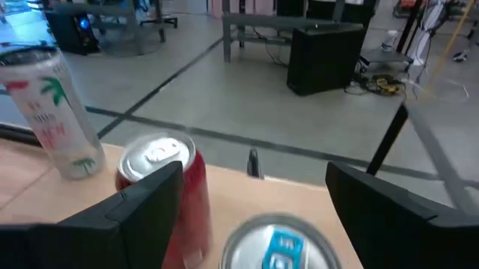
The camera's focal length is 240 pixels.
Input: Figure out the distance from the fingertips to the red cola can located at x=162, y=148. (in millimeters) Format: JSON
Output: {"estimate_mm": 98}
